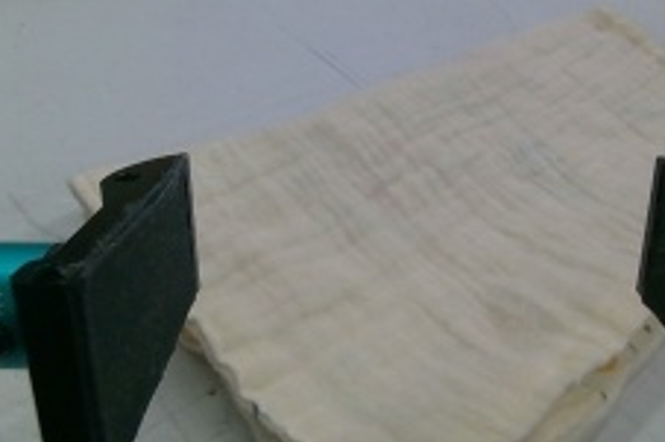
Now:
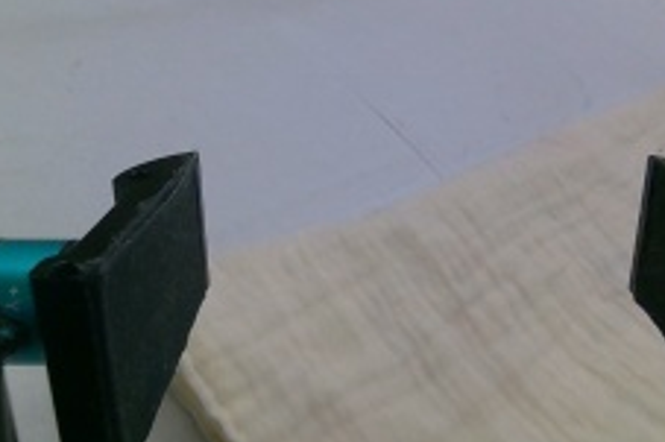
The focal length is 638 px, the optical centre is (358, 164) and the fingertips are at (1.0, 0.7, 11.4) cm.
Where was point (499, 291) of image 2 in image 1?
[417, 172]
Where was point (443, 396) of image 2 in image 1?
[365, 256]
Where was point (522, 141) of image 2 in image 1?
[443, 57]
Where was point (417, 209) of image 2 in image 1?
[337, 108]
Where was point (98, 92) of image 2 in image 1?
[43, 47]
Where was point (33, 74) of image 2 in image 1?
out of view
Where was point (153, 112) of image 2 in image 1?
[95, 60]
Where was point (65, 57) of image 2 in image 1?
[11, 21]
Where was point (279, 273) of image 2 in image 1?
[207, 162]
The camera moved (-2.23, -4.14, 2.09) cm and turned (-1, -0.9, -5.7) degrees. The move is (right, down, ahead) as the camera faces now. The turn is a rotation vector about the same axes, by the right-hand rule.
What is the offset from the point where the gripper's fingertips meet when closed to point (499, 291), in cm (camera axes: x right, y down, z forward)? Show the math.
Same point in image 1: (417, 172)
Lens distortion: small
Without the rotation = (417, 172) rotated by (1, 0.9, 5.7) degrees = (427, 167)
Parallax in y = 167 − 291 = -124 px
Pixels from centre = 167 − 164 = 3 px
Depth = (focal length × move down − pixels from centre × move ahead) ÷ parallax = (638 × (-4.14) − 3 × 2.09) ÷ (-124) = (-2641.32 − 6.27) ÷ (-124) = -2647.59 ÷ (-124) = 21.4 cm
Right of the camera = (x − centre x) × depth ÷ focal length = (499 − 358) × 21.4 ÷ 638 = 4.7 cm
Down from the camera = (y − centre y) × depth ÷ focal length = (291 − 164) × 21.4 ÷ 638 = 4.3 cm
Offset = (right, down, depth) − fingertips = (4.7, 4.3, 21.4) − (1.0, 0.7, 11.4) = (3.7, 3.6, 10.0) cm
Between the fingers? no
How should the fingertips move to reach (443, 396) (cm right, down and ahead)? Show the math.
Same point in image 1: (365, 256)
Lens distortion: small
Without the rotation = (365, 256) rotated by (1, 0.9, 5.7) degrees = (366, 245)
Parallax in y = 245 − 396 = -151 px
Pixels from centre = 245 − 164 = 81 px
Depth = (focal length × move down − pixels from centre × move ahead) ÷ parallax = (638 × (-4.14) − 81 × 2.09) ÷ (-151) = (-2641.32 − 169.29) ÷ (-151) = -2810.61 ÷ (-151) = 18.6 cm
Right of the camera = (x − centre x) × depth ÷ focal length = (443 − 358) × 18.6 ÷ 638 = 2.5 cm
Down from the camera = (y − centre y) × depth ÷ focal length = (396 − 164) × 18.6 ÷ 638 = 6.8 cm
Offset = (right, down, depth) − fingertips = (2.5, 6.8, 18.6) − (1.0, 0.7, 11.4) = (1.5, 6.1, 7.2) cm
Between the fingers? no
